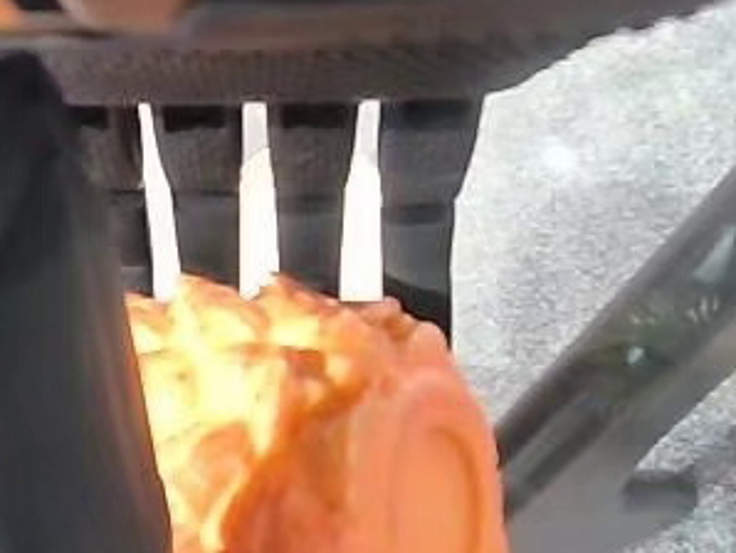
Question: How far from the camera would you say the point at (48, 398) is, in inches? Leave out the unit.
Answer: 2.2

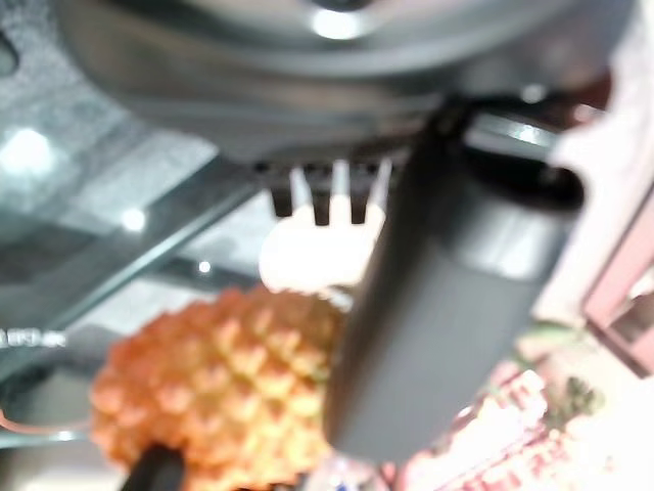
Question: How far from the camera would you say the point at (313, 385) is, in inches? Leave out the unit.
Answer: 5.9

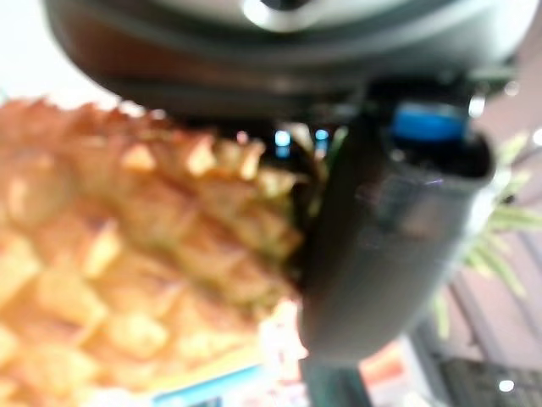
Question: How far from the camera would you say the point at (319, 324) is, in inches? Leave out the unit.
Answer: 2.5

